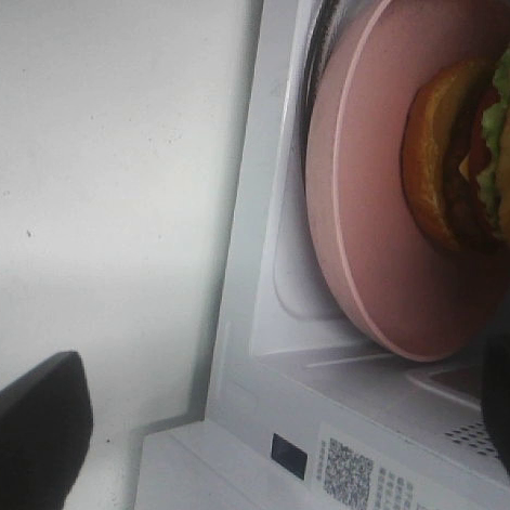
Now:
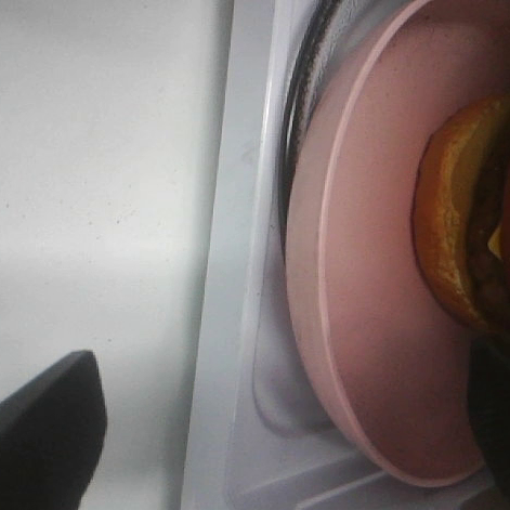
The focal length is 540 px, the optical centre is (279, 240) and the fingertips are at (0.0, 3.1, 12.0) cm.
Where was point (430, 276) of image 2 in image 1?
[414, 201]
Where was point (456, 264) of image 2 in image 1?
[434, 188]
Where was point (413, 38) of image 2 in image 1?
[406, 7]
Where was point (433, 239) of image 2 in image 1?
[417, 168]
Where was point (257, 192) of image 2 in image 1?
[282, 118]
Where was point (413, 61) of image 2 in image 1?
[406, 25]
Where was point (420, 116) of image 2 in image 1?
[411, 70]
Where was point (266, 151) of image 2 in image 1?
[290, 84]
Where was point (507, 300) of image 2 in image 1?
[471, 216]
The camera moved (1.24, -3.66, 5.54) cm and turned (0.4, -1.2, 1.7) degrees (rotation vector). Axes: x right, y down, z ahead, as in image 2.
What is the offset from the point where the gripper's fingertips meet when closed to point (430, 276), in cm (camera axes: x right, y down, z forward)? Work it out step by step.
In image 1: (414, 201)
Lens distortion: small
Without the rotation = (414, 201) rotated by (-0.4, 1.2, -1.7) degrees = (425, 200)
Parallax in y = 200 - 276 = -76 px
Pixels from centre = 200 - 240 = -40 px
Depth = (focal length * move down - pixels from centre * move ahead) / parallax = (540 * (-3.66) - (-40) * 5.54) / (-76) = (-1976.4 - (-221.6)) / (-76) = -1754.8 / (-76) = 23.1 cm
Right of the camera = (x - centre x) * depth / focal length = (430 - 279) * 23.1 / 540 = 6.5 cm
Down from the camera = (y - centre y) * depth / focal length = (276 - 240) * 23.1 / 540 = 1.5 cm
From the fingertips = (right, down, depth) - fingertips = (6.5, 1.5, 23.1) - (0.0, 3.1, 12.0) = (6.5, -1.6, 11.1) cm
Between the fingers? no
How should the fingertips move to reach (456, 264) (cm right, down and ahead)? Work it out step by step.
In image 1: (434, 188)
Lens distortion: small
Without the rotation = (434, 188) rotated by (-0.4, 1.2, -1.7) degrees = (445, 187)
Parallax in y = 187 - 264 = -77 px
Pixels from centre = 187 - 240 = -53 px
Depth = (focal length * move down - pixels from centre * move ahead) / parallax = (540 * (-3.66) - (-53) * 5.54) / (-77) = (-1976.4 - (-293.62)) / (-77) = -1682.78 / (-77) = 21.9 cm
Right of the camera = (x - centre x) * depth / focal length = (456 - 279) * 21.9 / 540 = 7.2 cm
Down from the camera = (y - centre y) * depth / focal length = (264 - 240) * 21.9 / 540 = 1.0 cm
From the fingertips = (right, down, depth) - fingertips = (7.2, 1.0, 21.9) - (0.0, 3.1, 12.0) = (7.2, -2.1, 9.9) cm
Between the fingers? no
